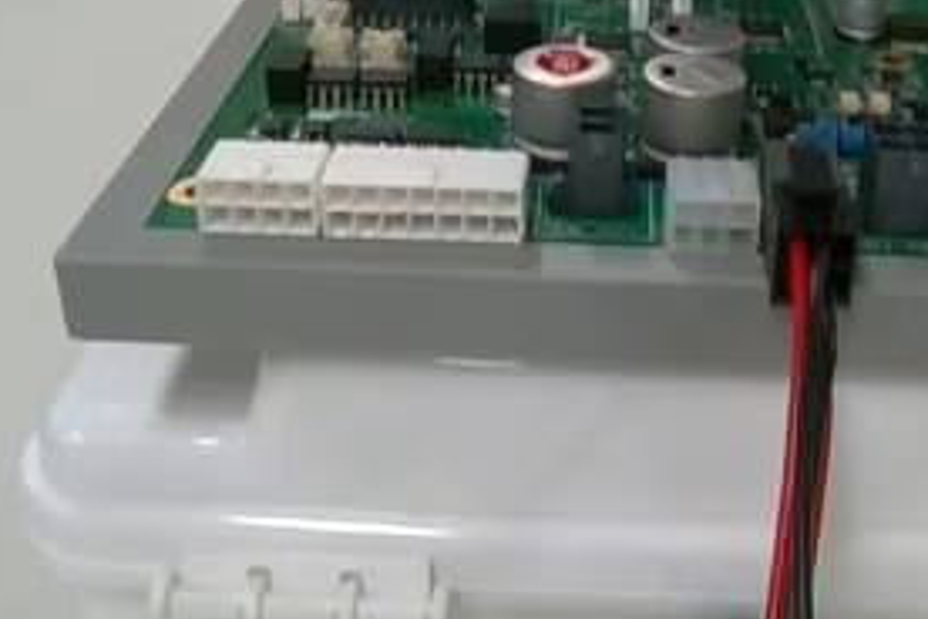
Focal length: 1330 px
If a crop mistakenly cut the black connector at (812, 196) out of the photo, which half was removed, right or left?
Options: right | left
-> right
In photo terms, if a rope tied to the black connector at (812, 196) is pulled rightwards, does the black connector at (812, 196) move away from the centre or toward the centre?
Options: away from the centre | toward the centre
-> away from the centre
